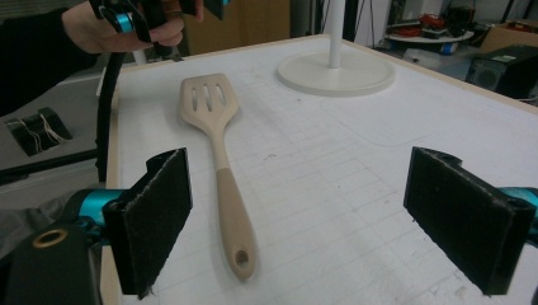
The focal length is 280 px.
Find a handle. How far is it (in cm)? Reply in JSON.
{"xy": [236, 226], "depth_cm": 21.2}
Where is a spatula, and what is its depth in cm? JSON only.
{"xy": [208, 98], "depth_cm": 39.5}
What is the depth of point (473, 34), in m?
2.79
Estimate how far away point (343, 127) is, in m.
0.35
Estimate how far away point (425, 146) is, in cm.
31.1
